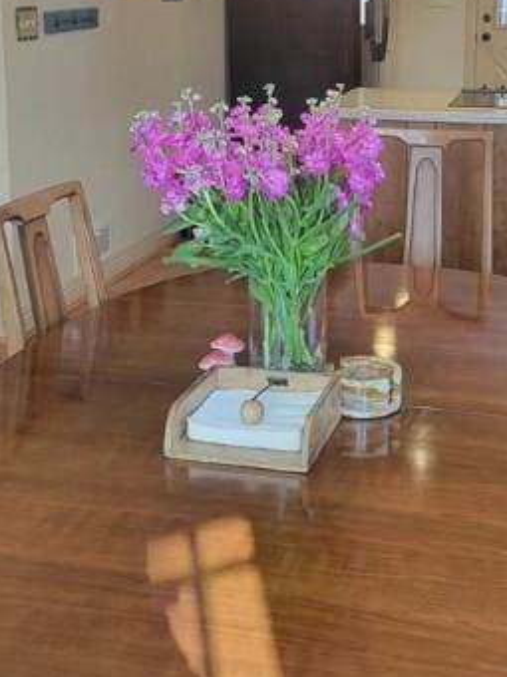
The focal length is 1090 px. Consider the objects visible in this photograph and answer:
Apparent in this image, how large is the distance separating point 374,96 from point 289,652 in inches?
134

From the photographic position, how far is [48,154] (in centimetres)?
455

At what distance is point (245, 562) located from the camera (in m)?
1.32

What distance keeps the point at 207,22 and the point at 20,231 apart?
411 centimetres

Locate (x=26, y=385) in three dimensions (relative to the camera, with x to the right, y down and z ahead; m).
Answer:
(-0.38, 0.08, 1.90)

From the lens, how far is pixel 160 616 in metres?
1.22

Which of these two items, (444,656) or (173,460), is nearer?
(444,656)

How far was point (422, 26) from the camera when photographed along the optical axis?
8007 millimetres

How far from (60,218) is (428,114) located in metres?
1.62

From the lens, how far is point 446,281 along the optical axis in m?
2.53

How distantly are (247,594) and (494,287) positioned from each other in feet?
4.61

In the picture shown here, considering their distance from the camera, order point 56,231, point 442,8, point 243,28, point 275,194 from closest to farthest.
point 275,194
point 56,231
point 243,28
point 442,8

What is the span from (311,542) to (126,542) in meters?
0.22

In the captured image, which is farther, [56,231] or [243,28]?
[243,28]

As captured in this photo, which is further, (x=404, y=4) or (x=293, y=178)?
(x=404, y=4)

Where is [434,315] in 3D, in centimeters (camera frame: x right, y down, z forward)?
(38, -5, 226)

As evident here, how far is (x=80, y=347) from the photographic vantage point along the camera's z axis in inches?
81.9

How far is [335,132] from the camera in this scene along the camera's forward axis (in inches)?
63.7

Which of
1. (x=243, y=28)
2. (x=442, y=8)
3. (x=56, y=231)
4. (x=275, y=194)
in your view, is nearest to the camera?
(x=275, y=194)

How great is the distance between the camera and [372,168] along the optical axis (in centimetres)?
164

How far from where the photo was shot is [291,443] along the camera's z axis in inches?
61.1

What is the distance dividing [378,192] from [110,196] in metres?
1.62

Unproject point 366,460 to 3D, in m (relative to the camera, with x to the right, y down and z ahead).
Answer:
(0.16, 0.17, 1.58)
